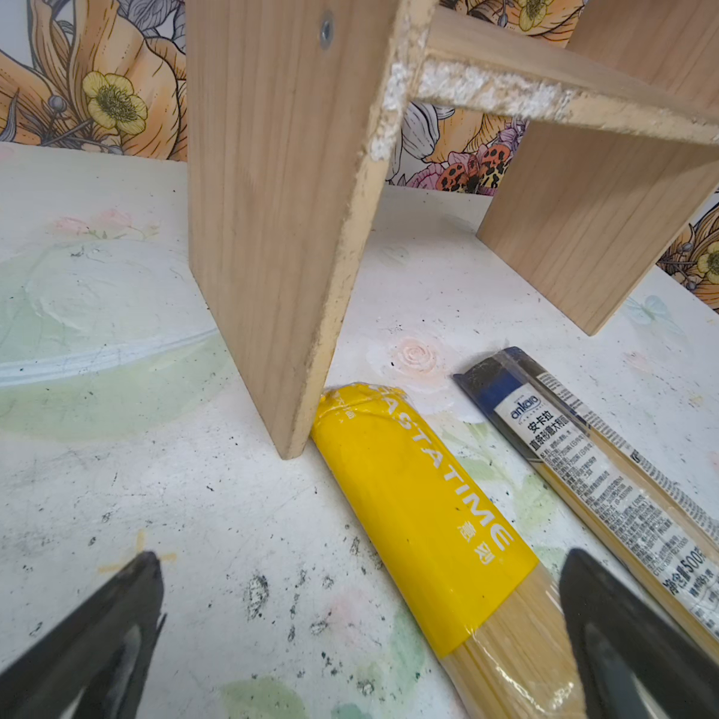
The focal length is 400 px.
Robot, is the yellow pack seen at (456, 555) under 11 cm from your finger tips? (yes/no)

No.

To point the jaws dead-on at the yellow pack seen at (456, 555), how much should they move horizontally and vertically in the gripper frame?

Right: 5.2 cm / down: 10.3 cm.

